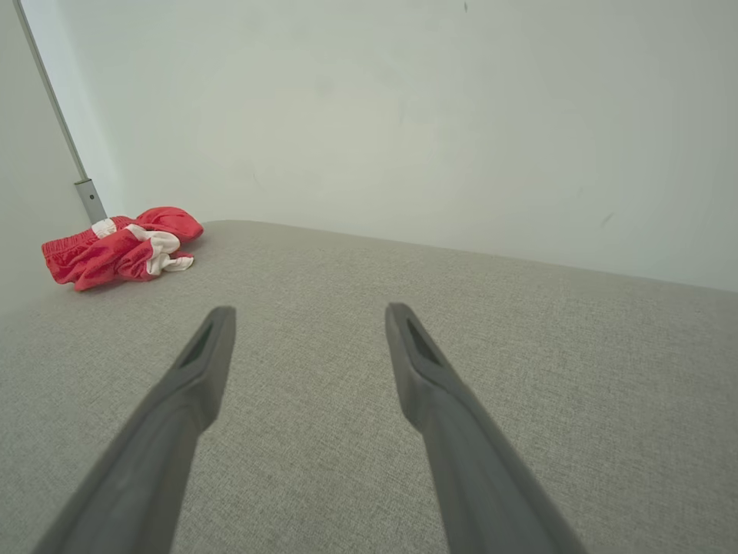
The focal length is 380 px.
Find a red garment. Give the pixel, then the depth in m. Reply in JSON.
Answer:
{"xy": [120, 246], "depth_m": 0.374}

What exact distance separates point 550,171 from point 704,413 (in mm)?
359

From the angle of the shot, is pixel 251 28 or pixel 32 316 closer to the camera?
pixel 32 316

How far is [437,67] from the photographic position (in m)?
0.512

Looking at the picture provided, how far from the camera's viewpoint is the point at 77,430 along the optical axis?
0.222 metres

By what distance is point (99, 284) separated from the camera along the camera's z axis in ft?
1.235

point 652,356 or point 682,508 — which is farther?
point 652,356

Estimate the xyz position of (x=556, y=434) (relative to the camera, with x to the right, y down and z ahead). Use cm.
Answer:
(9.6, 8.1, 19.7)

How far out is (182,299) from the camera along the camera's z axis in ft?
1.137

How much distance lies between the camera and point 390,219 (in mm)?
630

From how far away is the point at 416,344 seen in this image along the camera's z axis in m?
0.096

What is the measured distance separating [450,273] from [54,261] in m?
0.434

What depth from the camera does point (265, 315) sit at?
1.012 ft

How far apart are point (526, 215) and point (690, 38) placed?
0.739 ft

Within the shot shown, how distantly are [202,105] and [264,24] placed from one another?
0.214m

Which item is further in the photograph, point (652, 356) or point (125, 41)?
point (125, 41)

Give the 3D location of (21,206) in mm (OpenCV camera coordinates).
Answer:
(-818, -171, 793)

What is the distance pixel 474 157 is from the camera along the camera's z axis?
533 mm
